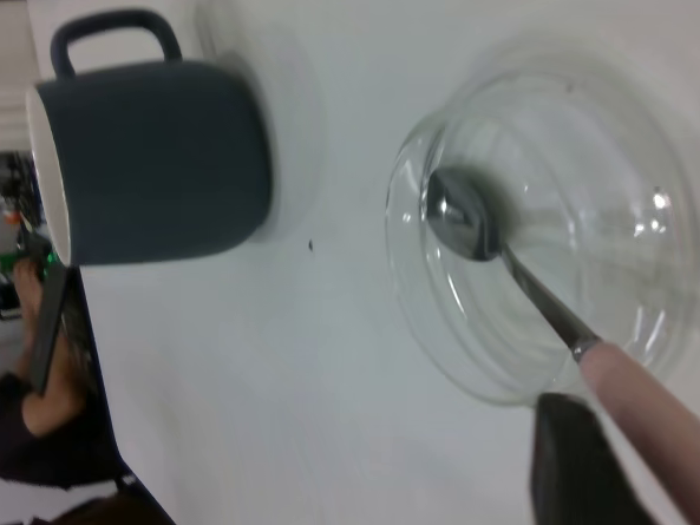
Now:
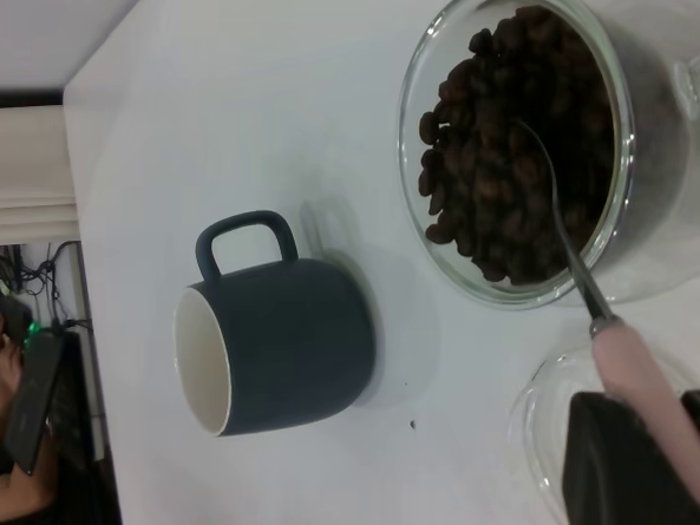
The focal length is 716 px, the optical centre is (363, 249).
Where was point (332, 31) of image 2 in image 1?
out of view
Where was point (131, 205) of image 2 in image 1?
hidden
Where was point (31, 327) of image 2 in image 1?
[49, 257]
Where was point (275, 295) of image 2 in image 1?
[129, 87]
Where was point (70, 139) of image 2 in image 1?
[34, 30]
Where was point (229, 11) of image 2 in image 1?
out of view
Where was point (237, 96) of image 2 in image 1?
out of view
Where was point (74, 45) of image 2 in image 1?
out of view
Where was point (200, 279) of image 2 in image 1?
hidden
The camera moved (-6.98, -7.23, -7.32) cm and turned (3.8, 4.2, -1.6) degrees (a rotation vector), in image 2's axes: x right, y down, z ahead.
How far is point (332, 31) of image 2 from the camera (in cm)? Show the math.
In image 1: out of view, so can't triangulate
Estimated depth: about 38.3 cm
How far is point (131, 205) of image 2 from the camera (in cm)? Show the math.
In image 1: hidden, so can't triangulate
Estimated depth: about 71.6 cm
